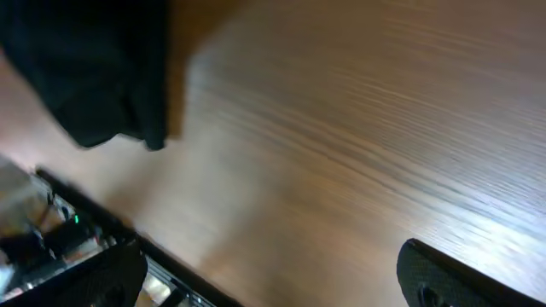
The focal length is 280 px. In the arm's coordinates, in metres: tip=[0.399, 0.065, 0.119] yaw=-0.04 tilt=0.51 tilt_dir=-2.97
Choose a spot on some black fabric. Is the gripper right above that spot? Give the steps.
Black fabric: at (84, 45)
Going straight down, the gripper lands at: (360, 121)
Offset right in the picture: about -0.196 m
Offset up in the picture: about 0.043 m
Picture right, in the arm's axes = (cos(yaw), sin(yaw)) = (cos(-0.04), sin(-0.04)) = (0.999, -0.040)
Picture up, in the arm's axes = (-sin(yaw), cos(yaw)) = (0.040, 0.999)
Move = offset right * picture right + offset up * picture up = -0.196 * (0.999, -0.040) + 0.043 * (0.040, 0.999) = (-0.194, 0.051) m
New position = tip + move = (0.399, 0.065) + (-0.194, 0.051) = (0.205, 0.116) m
Length of the move = sqrt((-0.194)^2 + 0.051^2) = 0.201 m
Lined up (within 0.02 m)? 0.201 >= 0.02, so no
